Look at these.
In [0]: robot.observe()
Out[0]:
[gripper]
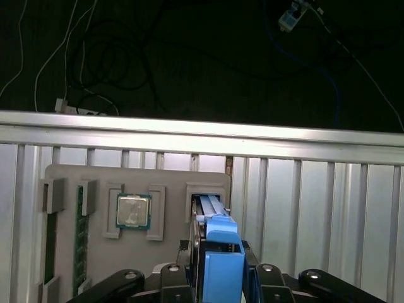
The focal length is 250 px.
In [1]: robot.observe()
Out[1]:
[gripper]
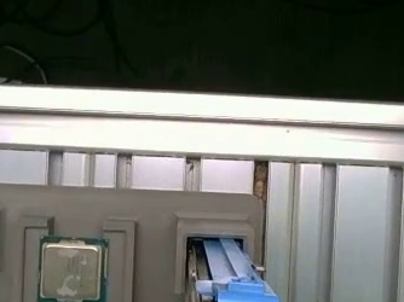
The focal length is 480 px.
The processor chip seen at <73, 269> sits 0.26 metres from the camera.
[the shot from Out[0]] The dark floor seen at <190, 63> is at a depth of 1.12 metres.
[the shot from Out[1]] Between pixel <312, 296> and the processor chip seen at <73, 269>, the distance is 0.14 metres.
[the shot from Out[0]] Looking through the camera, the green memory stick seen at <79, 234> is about 0.26 metres away.
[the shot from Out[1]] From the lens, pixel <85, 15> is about 1.12 metres away.
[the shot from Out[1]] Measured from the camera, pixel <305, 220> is 0.28 metres away.
